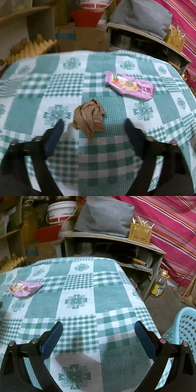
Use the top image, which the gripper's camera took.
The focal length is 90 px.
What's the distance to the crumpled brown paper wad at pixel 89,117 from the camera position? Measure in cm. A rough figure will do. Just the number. 12
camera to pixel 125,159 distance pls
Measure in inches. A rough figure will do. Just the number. 4
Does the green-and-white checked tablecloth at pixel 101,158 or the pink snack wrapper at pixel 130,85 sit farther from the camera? pink snack wrapper
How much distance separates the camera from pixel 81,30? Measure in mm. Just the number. 448
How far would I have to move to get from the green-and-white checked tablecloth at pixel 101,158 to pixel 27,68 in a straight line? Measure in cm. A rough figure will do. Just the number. 30
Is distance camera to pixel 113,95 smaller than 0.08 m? Nope.
